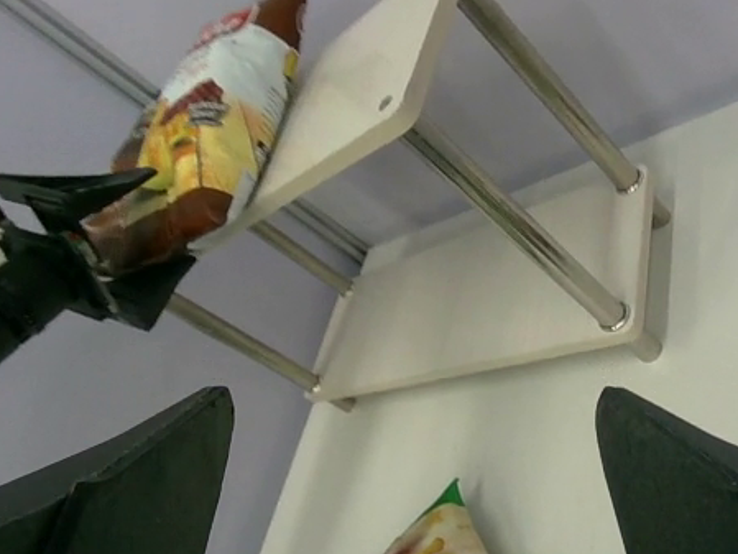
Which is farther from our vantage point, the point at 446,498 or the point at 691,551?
the point at 446,498

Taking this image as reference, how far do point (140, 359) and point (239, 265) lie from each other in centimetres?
21.2

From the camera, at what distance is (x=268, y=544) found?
884 mm

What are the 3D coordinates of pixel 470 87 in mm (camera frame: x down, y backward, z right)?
(-229, -789, 125)

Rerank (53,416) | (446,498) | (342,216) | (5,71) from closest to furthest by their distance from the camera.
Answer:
(446,498), (53,416), (5,71), (342,216)

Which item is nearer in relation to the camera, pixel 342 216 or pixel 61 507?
pixel 61 507

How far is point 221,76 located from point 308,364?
587 mm

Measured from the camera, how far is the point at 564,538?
541mm

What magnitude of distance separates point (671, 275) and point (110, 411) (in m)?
0.703

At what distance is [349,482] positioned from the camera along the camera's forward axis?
0.823 metres

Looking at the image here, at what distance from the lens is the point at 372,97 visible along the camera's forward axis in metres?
0.452

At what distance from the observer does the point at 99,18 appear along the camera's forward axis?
881mm

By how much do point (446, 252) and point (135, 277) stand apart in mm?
392

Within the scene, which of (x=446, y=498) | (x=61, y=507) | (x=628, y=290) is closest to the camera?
(x=61, y=507)

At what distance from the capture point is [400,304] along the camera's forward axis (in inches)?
32.91

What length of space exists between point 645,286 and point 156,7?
2.196 feet

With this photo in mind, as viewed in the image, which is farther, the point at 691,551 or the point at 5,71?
the point at 5,71

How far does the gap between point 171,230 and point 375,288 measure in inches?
16.36

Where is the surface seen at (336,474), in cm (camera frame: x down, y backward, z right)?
(26.5, -85.5, -4.4)

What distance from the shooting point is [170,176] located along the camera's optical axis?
543 mm

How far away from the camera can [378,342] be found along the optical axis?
826 millimetres

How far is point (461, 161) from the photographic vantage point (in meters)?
0.449

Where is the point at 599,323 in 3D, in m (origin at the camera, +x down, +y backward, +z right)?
(0.041, -0.556, 0.204)
